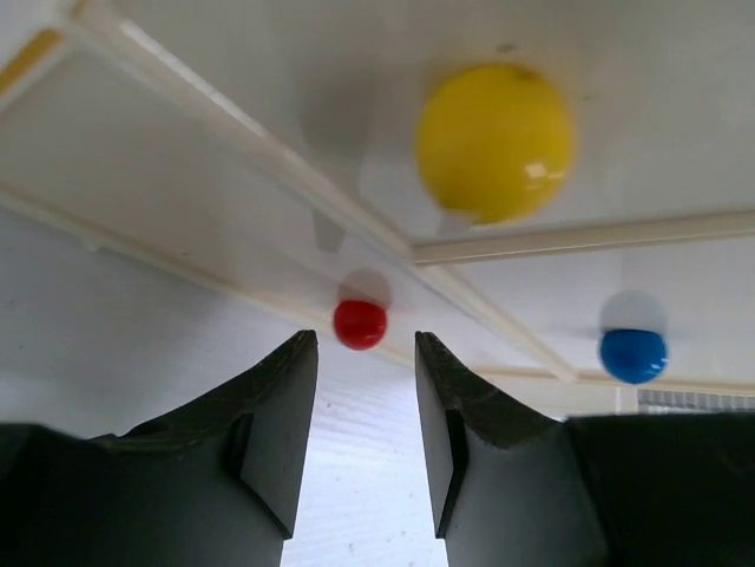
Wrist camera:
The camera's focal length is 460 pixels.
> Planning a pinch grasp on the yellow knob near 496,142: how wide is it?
1.8 centimeters
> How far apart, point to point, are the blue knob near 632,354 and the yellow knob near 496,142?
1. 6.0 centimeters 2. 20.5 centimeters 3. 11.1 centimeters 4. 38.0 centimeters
3
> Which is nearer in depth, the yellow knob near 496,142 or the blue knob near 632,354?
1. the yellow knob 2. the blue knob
1
